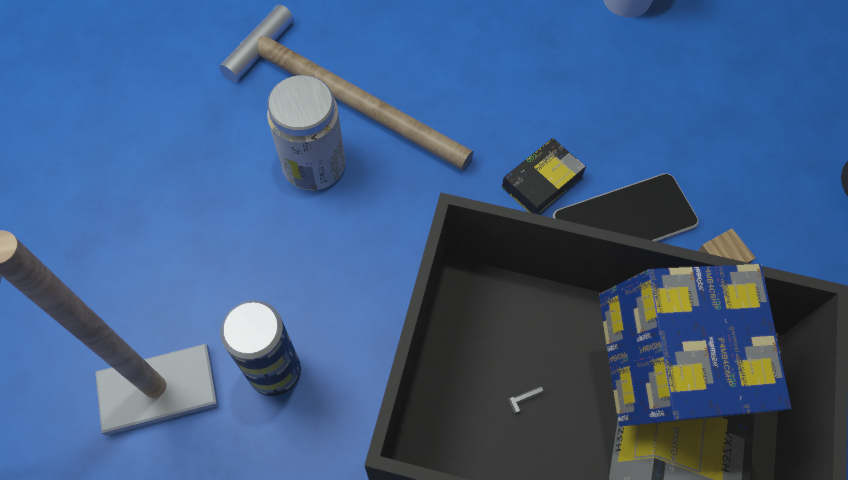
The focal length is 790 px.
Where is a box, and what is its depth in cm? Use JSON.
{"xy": [543, 177], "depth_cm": 86.2}
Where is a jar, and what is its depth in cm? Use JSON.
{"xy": [306, 132], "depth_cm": 77.4}
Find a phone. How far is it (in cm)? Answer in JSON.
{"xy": [637, 210], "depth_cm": 86.5}
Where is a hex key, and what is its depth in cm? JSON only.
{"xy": [524, 397], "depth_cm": 77.2}
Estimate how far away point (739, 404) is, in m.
0.602
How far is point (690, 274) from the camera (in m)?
0.624
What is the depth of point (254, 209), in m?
0.867
